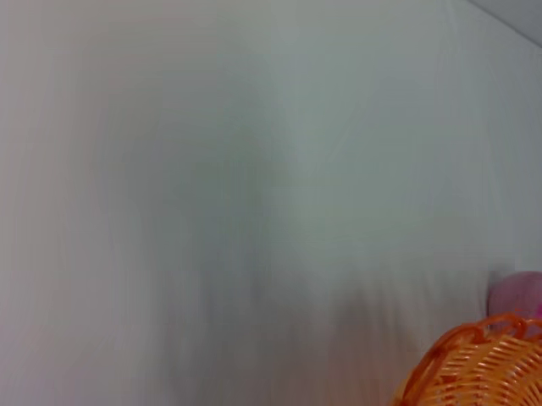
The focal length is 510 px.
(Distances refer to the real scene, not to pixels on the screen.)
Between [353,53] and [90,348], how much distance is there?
0.241m

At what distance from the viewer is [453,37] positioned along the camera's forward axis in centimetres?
43.4

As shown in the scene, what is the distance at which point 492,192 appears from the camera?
39.0 cm

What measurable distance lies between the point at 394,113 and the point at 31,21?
22.2cm

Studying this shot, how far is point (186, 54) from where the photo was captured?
0.769ft

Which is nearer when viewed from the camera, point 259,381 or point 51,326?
point 51,326

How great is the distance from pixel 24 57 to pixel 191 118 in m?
0.068

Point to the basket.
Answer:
(478, 368)

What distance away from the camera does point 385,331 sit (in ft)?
0.859

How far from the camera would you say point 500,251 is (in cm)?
36.8

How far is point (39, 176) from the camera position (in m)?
0.174

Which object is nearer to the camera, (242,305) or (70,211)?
(70,211)

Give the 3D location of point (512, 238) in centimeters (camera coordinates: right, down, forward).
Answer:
(18.4, 2.5, 38.7)

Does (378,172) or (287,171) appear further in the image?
(378,172)

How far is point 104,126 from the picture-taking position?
0.642 ft

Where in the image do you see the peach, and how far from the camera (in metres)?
(518,293), 0.307 metres

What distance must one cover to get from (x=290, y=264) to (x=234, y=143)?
6.1 cm

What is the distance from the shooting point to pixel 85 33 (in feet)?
0.669

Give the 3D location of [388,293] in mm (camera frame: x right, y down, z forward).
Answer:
(65, 47, 273)
